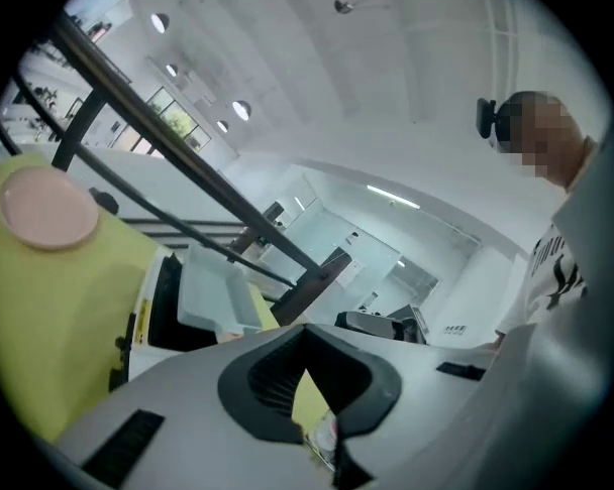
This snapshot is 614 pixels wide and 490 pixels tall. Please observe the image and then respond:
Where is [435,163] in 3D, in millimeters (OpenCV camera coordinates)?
(1394, -881, 1232)

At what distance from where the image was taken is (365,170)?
5.379 feet

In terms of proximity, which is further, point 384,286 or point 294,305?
point 384,286

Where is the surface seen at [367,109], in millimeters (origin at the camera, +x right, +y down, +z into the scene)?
(1164, -2636, 2237)

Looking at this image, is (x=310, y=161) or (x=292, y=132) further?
(x=292, y=132)

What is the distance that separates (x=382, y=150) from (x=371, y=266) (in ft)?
7.49

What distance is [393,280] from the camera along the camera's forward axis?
589.1 cm

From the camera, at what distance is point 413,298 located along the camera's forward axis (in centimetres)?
515.3

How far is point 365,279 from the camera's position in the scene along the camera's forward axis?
3059 millimetres

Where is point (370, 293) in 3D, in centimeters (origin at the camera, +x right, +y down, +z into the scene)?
(128.0, 99.7, 287.5)

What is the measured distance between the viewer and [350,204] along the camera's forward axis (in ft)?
13.47

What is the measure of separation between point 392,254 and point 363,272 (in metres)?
0.75

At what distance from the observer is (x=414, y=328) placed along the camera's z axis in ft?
0.63

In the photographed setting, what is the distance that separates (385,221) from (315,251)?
190.3 cm

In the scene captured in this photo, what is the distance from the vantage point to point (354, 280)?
314.5 centimetres

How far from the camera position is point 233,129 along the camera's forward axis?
5002mm

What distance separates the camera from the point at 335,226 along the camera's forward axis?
13.268 feet

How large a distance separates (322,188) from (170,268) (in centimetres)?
429.5

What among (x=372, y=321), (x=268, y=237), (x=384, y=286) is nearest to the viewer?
(x=372, y=321)

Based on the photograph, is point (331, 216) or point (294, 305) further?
point (331, 216)

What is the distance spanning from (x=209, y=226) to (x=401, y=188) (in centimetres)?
236.0

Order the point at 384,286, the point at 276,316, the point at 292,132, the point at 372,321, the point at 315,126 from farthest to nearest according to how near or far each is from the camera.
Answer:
the point at 384,286 > the point at 292,132 > the point at 315,126 > the point at 276,316 > the point at 372,321

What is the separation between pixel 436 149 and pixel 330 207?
3229 millimetres
